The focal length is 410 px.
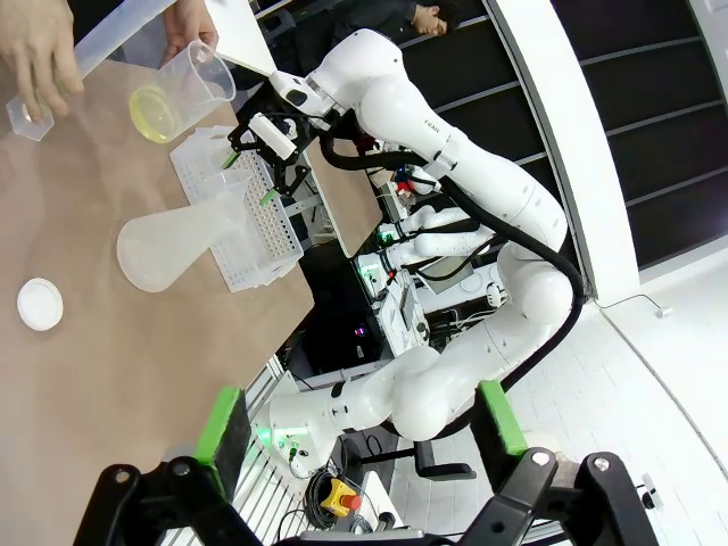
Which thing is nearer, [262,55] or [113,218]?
[113,218]

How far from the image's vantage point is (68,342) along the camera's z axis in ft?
1.167

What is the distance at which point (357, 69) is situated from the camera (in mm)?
559

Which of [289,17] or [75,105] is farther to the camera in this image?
[289,17]

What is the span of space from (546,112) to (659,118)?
1.457 metres

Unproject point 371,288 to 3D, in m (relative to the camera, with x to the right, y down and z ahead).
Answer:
(0.045, 0.039, 2.025)

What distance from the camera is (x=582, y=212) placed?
4216 mm

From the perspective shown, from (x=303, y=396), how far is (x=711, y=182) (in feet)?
18.022

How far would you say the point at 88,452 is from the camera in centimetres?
32.9

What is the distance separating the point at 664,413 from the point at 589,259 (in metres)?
2.359

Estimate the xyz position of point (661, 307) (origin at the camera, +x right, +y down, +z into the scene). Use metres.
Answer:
(3.175, 0.290, 3.557)

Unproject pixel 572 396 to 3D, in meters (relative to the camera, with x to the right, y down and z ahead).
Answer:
(1.875, 1.033, 3.243)

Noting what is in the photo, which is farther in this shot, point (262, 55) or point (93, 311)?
point (262, 55)

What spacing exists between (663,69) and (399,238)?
3998 millimetres

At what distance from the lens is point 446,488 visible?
9.350 ft

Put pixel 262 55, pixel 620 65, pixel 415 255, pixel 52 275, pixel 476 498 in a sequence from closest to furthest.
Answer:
1. pixel 52 275
2. pixel 262 55
3. pixel 415 255
4. pixel 476 498
5. pixel 620 65

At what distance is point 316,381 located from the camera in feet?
7.303

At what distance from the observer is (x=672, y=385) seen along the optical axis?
2595 millimetres

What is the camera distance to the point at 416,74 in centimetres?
442.0

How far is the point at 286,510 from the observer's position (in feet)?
2.658

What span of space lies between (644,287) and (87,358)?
206.71 inches

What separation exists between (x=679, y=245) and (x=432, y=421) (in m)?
5.118

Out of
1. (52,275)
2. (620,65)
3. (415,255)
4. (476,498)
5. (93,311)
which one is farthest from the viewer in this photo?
(620,65)
